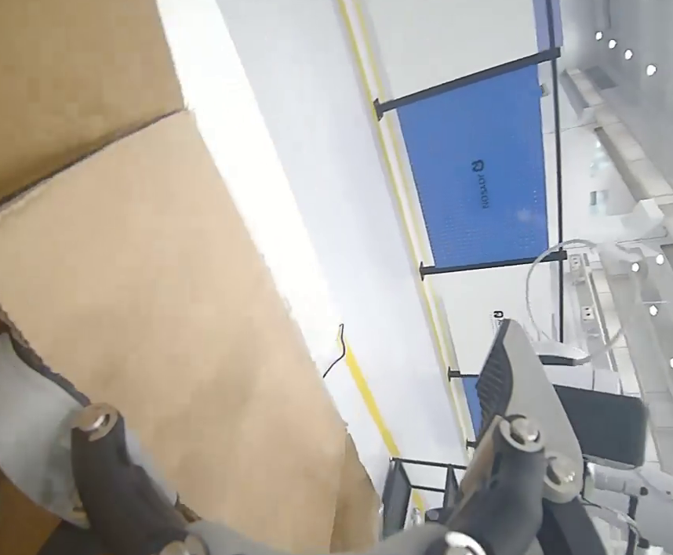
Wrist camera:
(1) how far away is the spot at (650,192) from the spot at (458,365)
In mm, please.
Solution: It's about 4208 mm.
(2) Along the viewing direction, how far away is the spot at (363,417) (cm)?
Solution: 228.1 cm, roughly.
